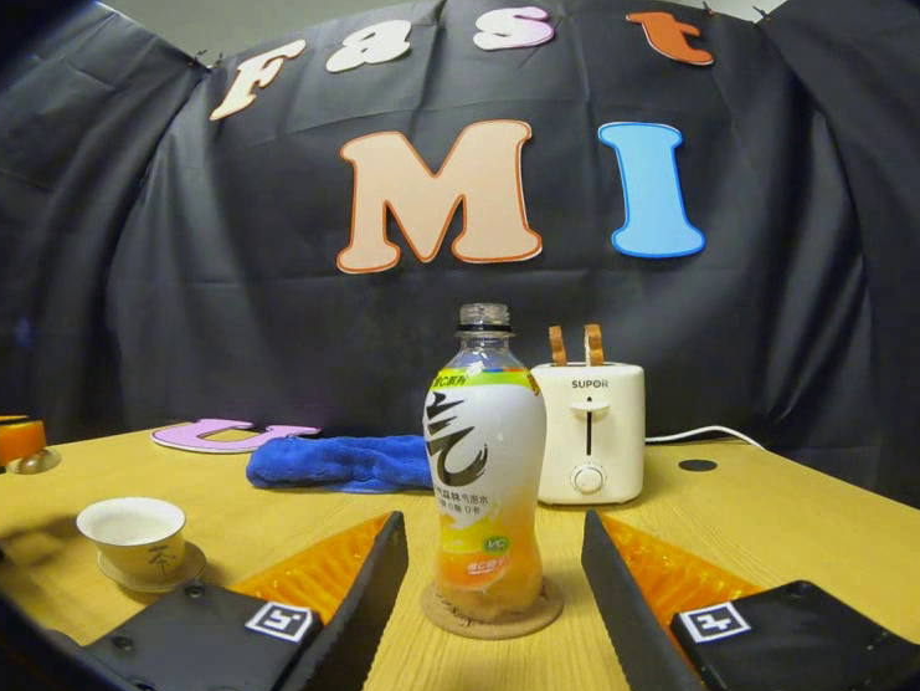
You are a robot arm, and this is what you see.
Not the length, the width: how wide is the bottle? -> 0.055 m
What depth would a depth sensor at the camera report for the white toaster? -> 0.415 m
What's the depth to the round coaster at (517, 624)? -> 0.194 m
